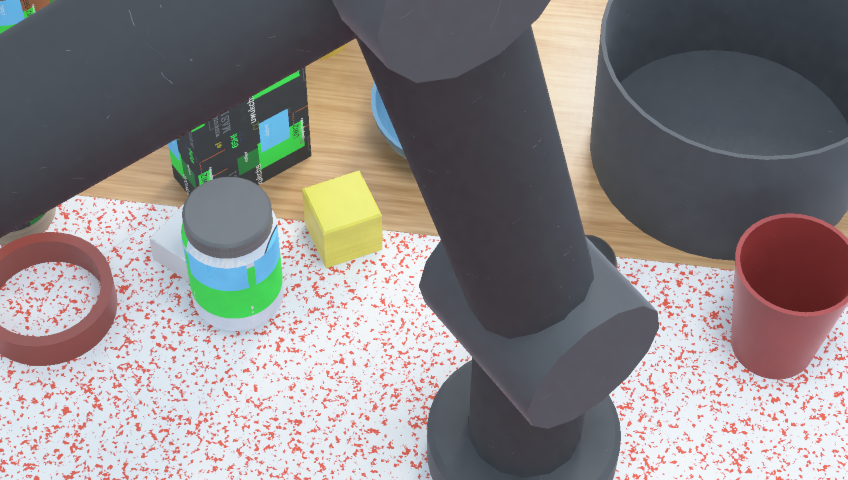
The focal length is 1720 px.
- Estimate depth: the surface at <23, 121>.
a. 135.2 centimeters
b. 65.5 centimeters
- b
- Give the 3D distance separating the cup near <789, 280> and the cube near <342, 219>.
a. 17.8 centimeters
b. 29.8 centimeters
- b
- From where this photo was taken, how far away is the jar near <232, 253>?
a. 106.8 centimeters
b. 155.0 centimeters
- a
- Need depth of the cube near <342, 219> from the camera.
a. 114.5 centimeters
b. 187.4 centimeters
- a
